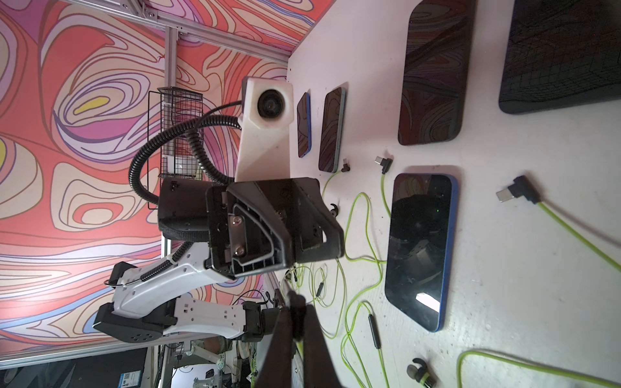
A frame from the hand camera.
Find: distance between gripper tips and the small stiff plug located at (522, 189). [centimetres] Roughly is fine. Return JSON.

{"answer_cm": 19}

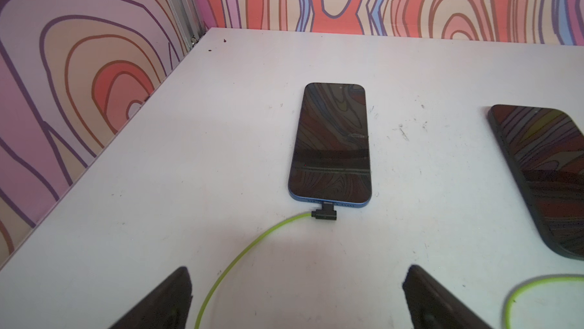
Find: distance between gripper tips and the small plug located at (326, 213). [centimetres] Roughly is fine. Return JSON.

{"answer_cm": 8}

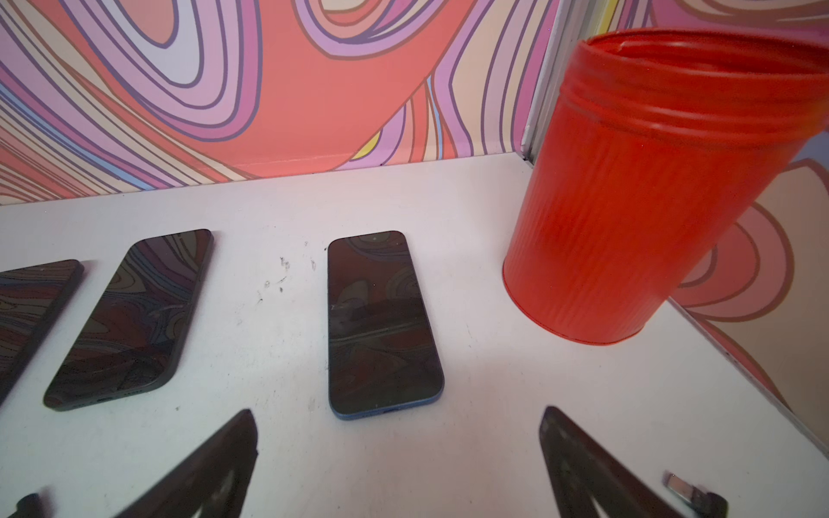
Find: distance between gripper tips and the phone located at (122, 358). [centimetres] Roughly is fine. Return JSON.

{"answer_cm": 21}

